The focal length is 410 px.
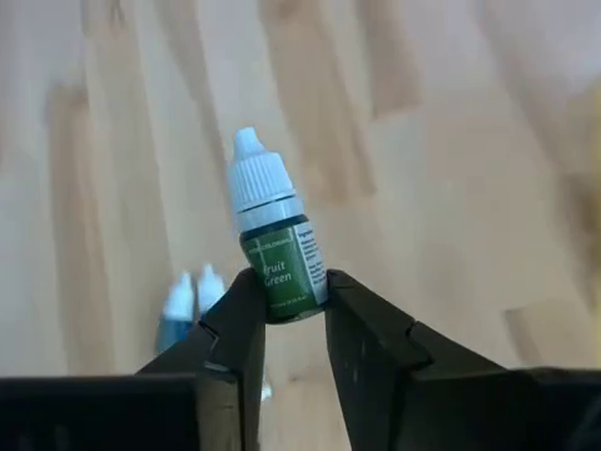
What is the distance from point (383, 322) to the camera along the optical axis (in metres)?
0.079

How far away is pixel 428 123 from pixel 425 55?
0.157 ft

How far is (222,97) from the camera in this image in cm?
27.3

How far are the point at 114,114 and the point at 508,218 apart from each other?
0.861ft

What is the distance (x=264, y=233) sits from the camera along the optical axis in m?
0.093

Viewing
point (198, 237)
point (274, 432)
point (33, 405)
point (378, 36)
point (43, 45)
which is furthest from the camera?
point (43, 45)

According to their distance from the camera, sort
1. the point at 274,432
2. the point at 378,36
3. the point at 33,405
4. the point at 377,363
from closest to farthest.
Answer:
1. the point at 33,405
2. the point at 377,363
3. the point at 274,432
4. the point at 378,36

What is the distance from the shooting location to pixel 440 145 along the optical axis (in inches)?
9.99

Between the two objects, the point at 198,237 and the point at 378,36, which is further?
the point at 378,36

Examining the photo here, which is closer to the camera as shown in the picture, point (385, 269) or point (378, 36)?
point (385, 269)

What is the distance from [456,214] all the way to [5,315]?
11.37 inches

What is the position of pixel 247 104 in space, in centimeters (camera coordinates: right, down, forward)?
(-3.6, -8.1, 27.1)

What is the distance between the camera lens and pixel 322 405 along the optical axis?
0.224 metres

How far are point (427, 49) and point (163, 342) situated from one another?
0.244m

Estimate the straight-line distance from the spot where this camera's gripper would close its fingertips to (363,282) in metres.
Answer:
0.134

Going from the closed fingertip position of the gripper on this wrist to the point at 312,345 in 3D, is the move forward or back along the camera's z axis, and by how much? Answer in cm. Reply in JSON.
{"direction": "forward", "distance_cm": 12.2}

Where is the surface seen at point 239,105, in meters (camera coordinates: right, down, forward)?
(-0.041, -0.080, 0.271)

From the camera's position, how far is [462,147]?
253 mm

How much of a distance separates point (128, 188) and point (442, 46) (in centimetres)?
22.5

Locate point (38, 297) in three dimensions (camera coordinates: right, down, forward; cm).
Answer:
(-17.0, 4.7, 24.9)

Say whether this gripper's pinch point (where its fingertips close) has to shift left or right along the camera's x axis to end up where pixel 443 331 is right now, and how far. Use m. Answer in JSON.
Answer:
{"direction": "right", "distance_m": 0.077}

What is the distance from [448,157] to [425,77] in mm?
56

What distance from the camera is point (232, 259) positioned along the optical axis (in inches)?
9.69

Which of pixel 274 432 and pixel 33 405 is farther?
pixel 274 432

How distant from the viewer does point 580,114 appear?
25.2 cm

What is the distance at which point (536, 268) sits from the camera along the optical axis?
0.233 m

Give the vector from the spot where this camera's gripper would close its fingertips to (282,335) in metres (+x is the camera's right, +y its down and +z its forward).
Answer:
(-0.011, 0.045, 0.124)
